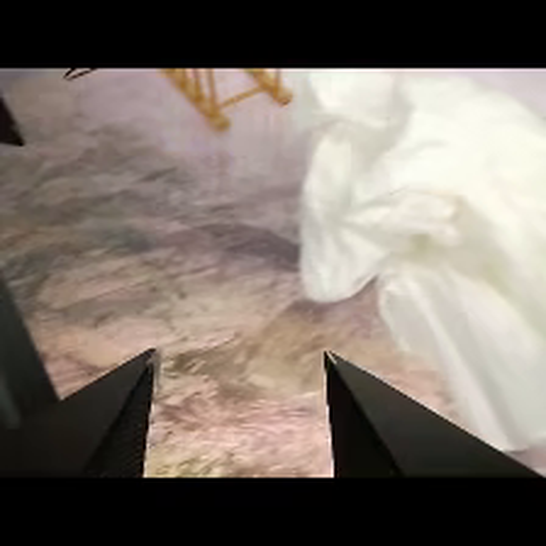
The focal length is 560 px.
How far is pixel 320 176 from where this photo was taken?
621mm
